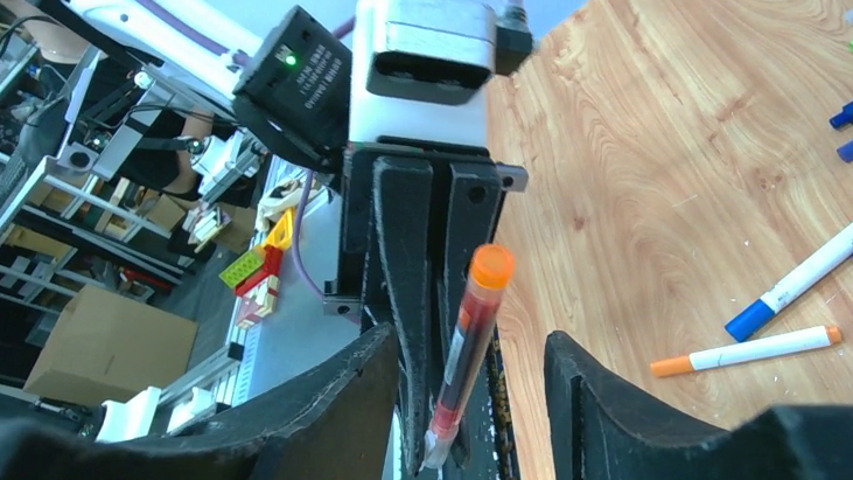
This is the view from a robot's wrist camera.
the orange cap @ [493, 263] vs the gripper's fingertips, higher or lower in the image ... Higher.
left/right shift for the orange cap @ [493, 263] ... Right: 7 millimeters.
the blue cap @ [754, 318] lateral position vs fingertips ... Right: 186 millimeters.
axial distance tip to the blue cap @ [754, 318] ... 115 millimeters.
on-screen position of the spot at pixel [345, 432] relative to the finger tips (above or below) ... Below.
